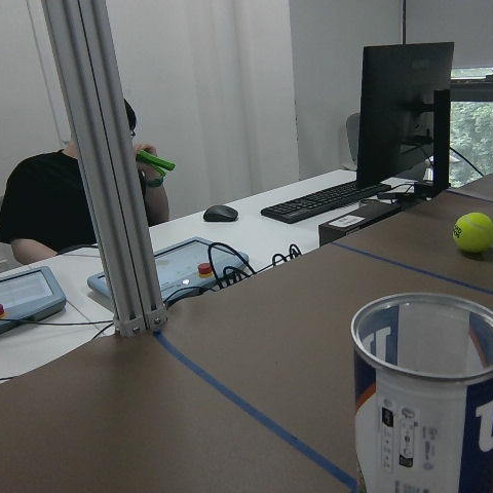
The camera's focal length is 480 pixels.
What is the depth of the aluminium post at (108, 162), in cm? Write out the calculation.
True size ~ 6.6 cm
Opposite edges: (80, 169), (135, 157)
Size in pixels = sqrt((135 - 80)**2 + (169 - 157)**2) = 56 px
Depth = focal length * true size / size in pixels = 480 * 6.6 / 56 = 56.6 cm
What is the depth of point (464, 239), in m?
0.804
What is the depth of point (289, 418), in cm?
48.3
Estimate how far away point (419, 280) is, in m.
0.740
